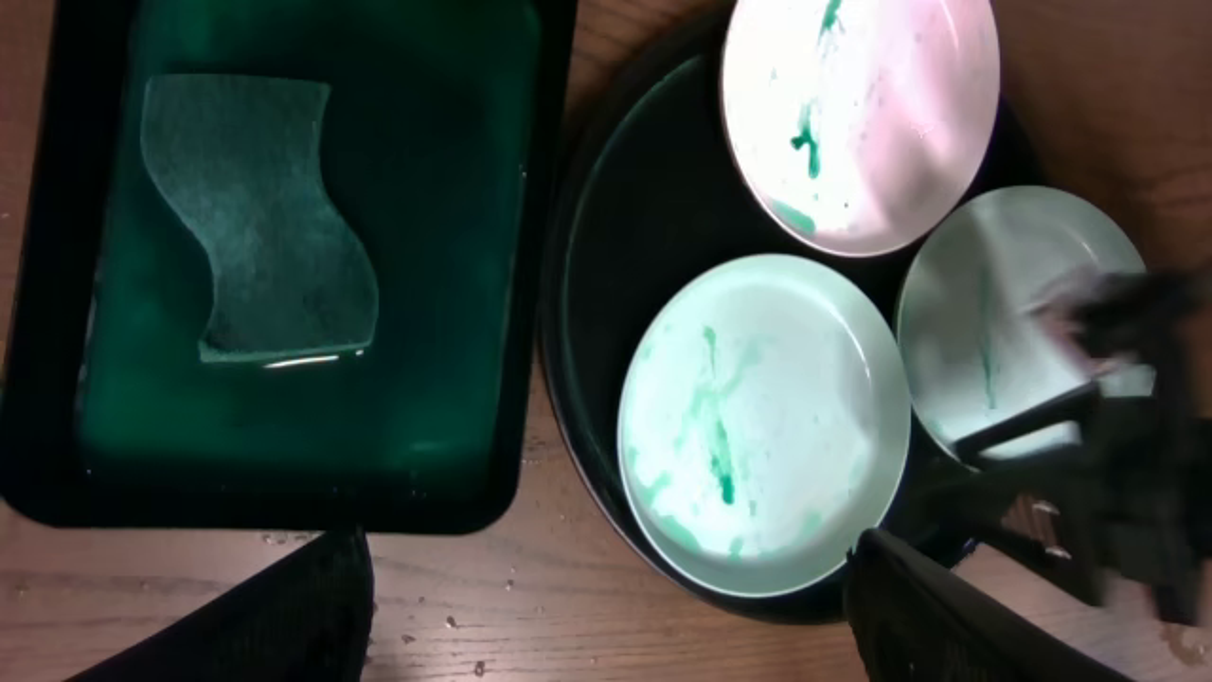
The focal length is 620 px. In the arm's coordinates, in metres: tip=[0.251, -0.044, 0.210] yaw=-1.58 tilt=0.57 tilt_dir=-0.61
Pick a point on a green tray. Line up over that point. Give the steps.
Green tray: pixel (158, 438)
Where the gripper would land: (454, 413)
Offset right in the image: about -0.123 m
Offset up in the image: about -0.008 m
Image right, in the arm's axes = (cos(yaw), sin(yaw)) = (cos(-1.58), sin(-1.58)) = (-0.009, -1.000)
Image up, in the arm's axes = (-sin(yaw), cos(yaw)) = (1.000, -0.009)
Move = offset right * image right + offset up * image up = -0.123 * (-0.009, -1.000) + (-0.008) * (1.000, -0.009) = (-0.007, 0.123) m
New position = tip + move = (0.251, -0.044) + (-0.007, 0.123) = (0.244, 0.079) m
Length of the move = sqrt((-0.007)^2 + 0.123^2) = 0.123 m
Lined up before moving (within 0.02 m)? 0.123 >= 0.02, so no
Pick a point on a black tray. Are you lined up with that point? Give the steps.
Black tray: pixel (658, 216)
Where the gripper would land: (454, 413)
Offset right in the image: about 0.104 m
Offset up in the image: about 0.103 m
Image right, in the arm's axes = (cos(yaw), sin(yaw)) = (cos(-1.58), sin(-1.58)) = (-0.009, -1.000)
Image up, in the arm's axes = (-sin(yaw), cos(yaw)) = (1.000, -0.009)
Move = offset right * image right + offset up * image up = 0.104 * (-0.009, -1.000) + 0.103 * (1.000, -0.009) = (0.102, -0.105) m
New position = tip + move = (0.251, -0.044) + (0.102, -0.105) = (0.353, -0.149) m
Length of the move = sqrt(0.102^2 + (-0.105)^2) = 0.146 m
Lined up (within 0.02 m)? 0.146 >= 0.02, so no
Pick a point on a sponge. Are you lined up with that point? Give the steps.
Sponge: pixel (230, 135)
Where the gripper would land: (454, 413)
Offset right in the image: about -0.097 m
Offset up in the image: about 0.122 m
Image right, in the arm's axes = (cos(yaw), sin(yaw)) = (cos(-1.58), sin(-1.58)) = (-0.009, -1.000)
Image up, in the arm's axes = (-sin(yaw), cos(yaw)) = (1.000, -0.009)
Move = offset right * image right + offset up * image up = -0.097 * (-0.009, -1.000) + 0.122 * (1.000, -0.009) = (0.123, 0.096) m
New position = tip + move = (0.251, -0.044) + (0.123, 0.096) = (0.374, 0.052) m
Length of the move = sqrt(0.123^2 + 0.096^2) = 0.156 m
Lined up (within 0.02 m)? 0.156 >= 0.02, so no
